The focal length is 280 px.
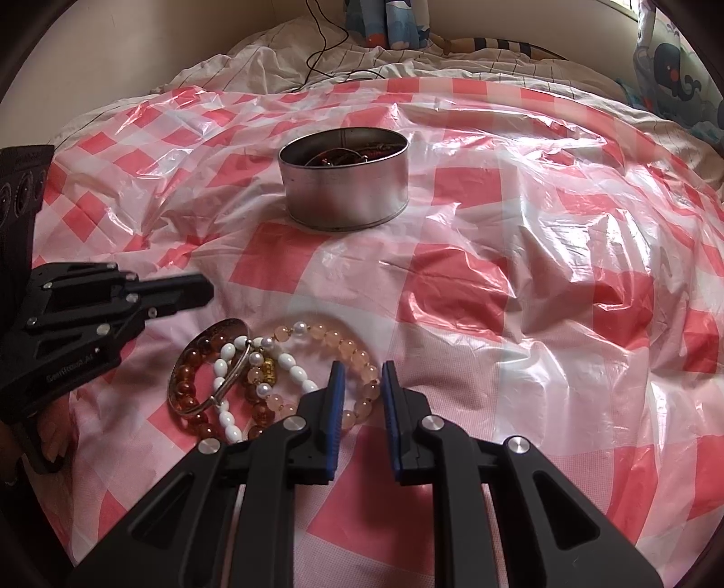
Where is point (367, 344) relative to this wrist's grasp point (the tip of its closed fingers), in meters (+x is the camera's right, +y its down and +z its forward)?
(0.001, -0.017, 0.002)

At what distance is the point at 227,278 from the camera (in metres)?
0.170

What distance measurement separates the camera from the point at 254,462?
0.198ft

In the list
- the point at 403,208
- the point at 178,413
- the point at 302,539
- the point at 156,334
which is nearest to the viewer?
the point at 302,539

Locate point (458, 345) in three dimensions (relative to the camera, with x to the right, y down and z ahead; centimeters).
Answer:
(4.5, 2.0, 12.5)

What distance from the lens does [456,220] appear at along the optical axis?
0.584 ft

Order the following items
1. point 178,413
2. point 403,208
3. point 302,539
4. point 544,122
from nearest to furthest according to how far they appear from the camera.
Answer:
point 302,539
point 178,413
point 403,208
point 544,122

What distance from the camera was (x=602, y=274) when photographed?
0.383 ft

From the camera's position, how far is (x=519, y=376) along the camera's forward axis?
0.111m

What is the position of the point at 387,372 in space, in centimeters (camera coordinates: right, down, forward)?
(1.0, 2.8, 11.0)

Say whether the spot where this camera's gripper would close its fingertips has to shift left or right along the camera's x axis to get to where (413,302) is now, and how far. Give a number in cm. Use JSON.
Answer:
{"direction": "right", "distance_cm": 2.4}

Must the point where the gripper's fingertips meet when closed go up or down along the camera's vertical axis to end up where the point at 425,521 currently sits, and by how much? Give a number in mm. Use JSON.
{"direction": "down", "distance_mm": 40}

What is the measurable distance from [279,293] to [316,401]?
7.9 centimetres

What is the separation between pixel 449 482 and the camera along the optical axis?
0.054 metres

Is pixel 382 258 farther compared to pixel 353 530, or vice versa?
pixel 382 258

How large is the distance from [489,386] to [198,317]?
0.584 feet

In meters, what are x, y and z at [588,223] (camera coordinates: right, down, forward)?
(0.158, -0.056, 0.141)

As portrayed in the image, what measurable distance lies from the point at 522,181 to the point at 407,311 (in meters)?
0.155

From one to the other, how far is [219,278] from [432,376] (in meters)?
0.148

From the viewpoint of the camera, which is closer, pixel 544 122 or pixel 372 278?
pixel 372 278

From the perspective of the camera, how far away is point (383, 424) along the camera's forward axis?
0.358ft

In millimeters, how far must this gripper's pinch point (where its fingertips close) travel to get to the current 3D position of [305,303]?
51

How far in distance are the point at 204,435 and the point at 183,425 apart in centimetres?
1.8

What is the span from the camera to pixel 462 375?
11.6cm

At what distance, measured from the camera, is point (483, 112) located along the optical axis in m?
0.264

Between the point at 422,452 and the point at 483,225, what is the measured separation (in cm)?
14.8
